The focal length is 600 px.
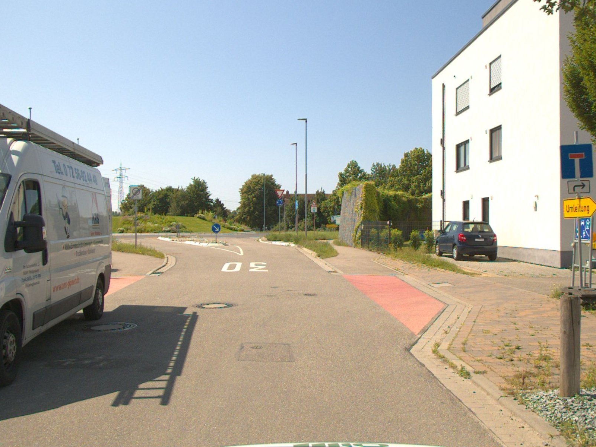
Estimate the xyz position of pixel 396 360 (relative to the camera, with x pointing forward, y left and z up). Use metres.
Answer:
(6.83, -1.12, -1.48)

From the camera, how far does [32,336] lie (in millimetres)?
6287

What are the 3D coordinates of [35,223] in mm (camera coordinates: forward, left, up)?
(5979, 2585, -1)

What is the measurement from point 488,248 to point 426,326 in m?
14.8

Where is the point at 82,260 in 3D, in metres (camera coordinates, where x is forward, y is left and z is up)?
(8.43, 3.00, -0.49)

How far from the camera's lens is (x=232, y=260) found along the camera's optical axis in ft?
78.6

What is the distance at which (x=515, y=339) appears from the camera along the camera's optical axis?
7.76 m

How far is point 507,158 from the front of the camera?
24.8m

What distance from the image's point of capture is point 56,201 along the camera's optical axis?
7254 mm

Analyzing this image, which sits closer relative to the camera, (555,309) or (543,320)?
(543,320)

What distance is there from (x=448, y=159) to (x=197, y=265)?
17.3m

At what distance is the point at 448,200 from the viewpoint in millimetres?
33062

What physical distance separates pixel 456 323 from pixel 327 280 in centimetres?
670

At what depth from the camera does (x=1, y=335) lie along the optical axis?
5546 millimetres

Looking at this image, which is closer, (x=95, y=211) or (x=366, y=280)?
(x=95, y=211)

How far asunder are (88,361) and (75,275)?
174 centimetres

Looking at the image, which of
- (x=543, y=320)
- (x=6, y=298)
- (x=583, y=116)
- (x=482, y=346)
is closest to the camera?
(x=6, y=298)

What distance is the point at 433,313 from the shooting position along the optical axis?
10.4 m

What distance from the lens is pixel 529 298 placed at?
12.0 metres

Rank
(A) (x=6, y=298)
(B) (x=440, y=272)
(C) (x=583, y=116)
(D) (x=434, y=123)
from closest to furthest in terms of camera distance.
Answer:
(A) (x=6, y=298) < (C) (x=583, y=116) < (B) (x=440, y=272) < (D) (x=434, y=123)

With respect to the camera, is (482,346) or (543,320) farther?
(543,320)

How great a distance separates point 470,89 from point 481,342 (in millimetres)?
23601

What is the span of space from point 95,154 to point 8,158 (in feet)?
12.4
